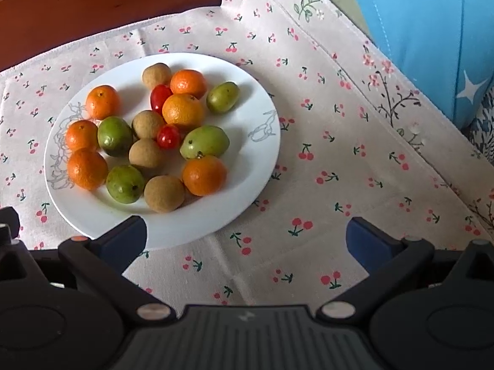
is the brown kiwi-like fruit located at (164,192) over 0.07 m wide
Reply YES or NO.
NO.

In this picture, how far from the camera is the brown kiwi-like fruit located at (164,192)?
Roughly 20.4 cm from the viewpoint.

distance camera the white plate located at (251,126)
About 26.0 cm from the camera.

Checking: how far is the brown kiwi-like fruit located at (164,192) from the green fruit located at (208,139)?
It comes to 5.2 cm.

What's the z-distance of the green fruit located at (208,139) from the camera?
Roughly 22.9 cm from the viewpoint.

